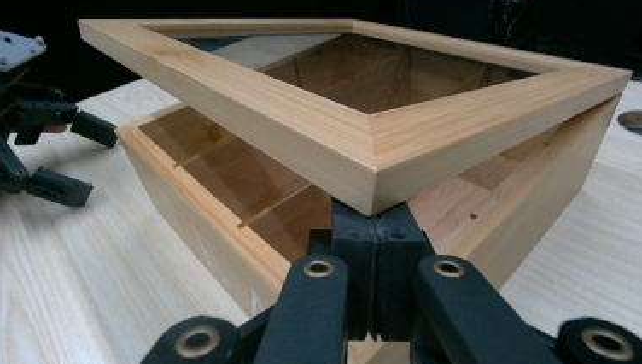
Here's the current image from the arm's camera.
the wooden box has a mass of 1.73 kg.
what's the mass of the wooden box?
1.73 kg
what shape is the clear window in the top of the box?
it's a rectangle set inside a wooden frame.
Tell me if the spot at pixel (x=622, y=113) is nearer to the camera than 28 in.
yes
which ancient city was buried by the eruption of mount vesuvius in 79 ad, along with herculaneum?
pompeii
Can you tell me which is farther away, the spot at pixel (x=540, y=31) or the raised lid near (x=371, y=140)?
spot at pixel (x=540, y=31)
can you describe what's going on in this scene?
a wooden box with a clear window in its top sits on a pale wood-grain table, and a dark gripper is at its front corner with the lid partly raised. the inside of the box is split into compartments. another robotic gripper is partly visible off to the left.
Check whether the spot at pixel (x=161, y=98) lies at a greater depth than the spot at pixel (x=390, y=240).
yes
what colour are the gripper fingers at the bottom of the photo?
they're black.
